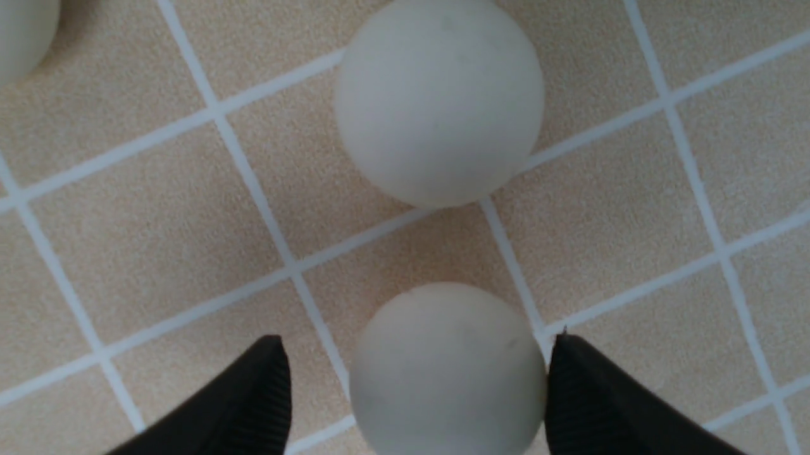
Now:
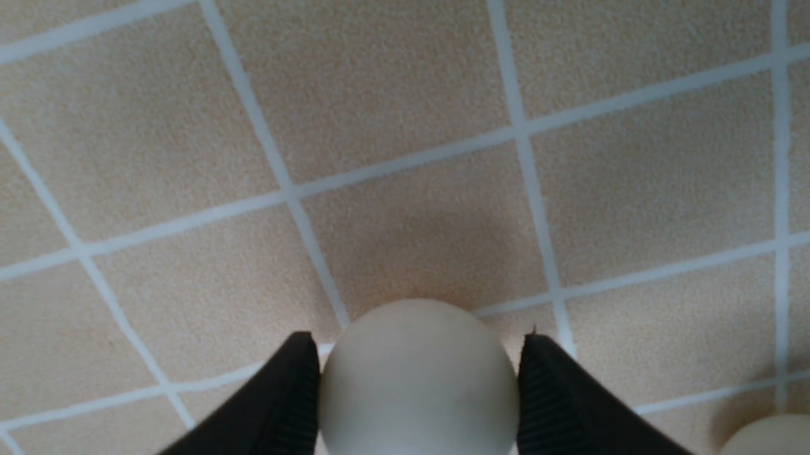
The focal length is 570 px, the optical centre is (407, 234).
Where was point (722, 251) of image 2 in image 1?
out of view
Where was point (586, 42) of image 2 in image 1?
out of view
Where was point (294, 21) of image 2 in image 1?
out of view
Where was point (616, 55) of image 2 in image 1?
out of view
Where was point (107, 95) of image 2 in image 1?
out of view
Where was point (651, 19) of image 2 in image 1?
out of view
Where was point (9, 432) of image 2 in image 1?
out of view
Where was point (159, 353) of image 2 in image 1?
out of view
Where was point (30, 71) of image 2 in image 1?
out of view
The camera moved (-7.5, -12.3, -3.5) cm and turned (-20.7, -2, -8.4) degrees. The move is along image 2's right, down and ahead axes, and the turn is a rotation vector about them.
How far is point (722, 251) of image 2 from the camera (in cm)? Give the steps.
In image 1: out of view, so can't triangulate
Estimated depth ~ 12.0 cm
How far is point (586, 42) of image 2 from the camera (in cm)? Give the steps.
In image 1: out of view, so can't triangulate
Estimated depth ~ 10.0 cm
